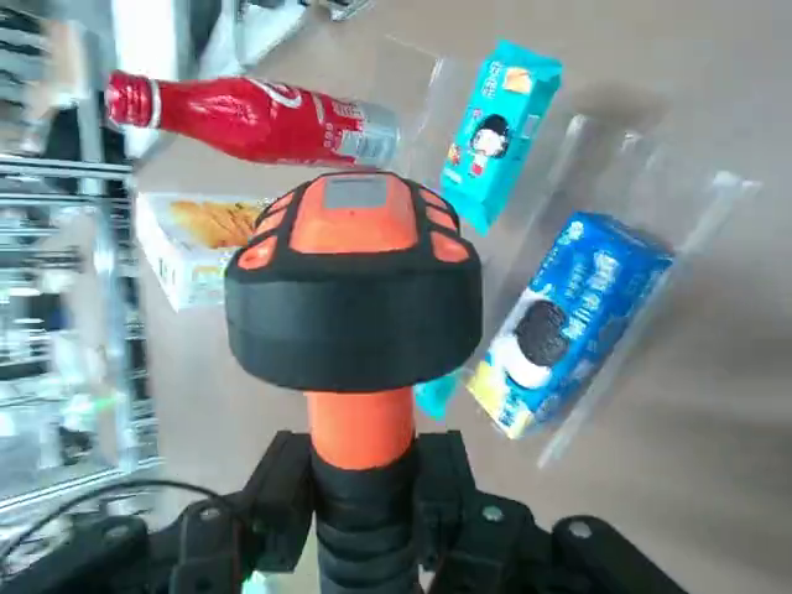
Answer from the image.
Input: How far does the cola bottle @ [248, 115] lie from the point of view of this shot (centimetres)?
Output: It's 29 centimetres away.
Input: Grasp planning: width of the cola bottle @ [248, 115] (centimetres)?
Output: I'd put it at 5 centimetres.
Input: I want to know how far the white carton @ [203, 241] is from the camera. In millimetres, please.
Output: Approximately 308 millimetres.
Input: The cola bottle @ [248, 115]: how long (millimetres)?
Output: 183 millimetres, roughly.
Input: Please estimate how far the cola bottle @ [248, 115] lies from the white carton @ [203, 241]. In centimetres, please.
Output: About 8 centimetres.
